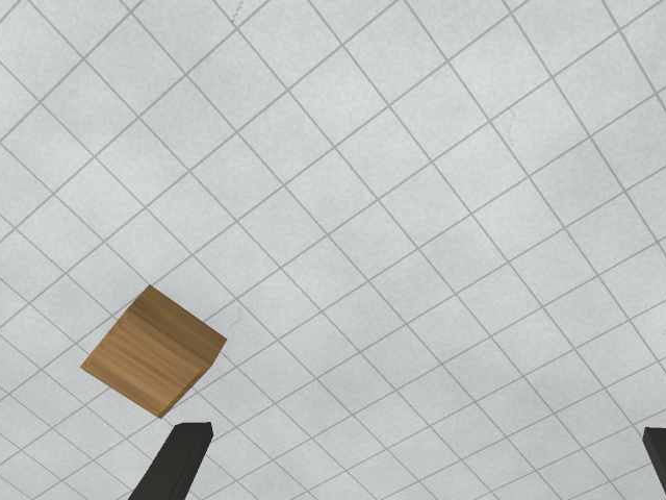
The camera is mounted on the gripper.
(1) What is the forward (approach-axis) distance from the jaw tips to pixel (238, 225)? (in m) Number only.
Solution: 0.012
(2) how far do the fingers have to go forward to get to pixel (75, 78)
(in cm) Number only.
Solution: 1.3
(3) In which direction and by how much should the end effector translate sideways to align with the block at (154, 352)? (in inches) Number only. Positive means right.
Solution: -2.3
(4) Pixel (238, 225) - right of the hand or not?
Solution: no
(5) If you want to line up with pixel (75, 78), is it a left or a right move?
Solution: left
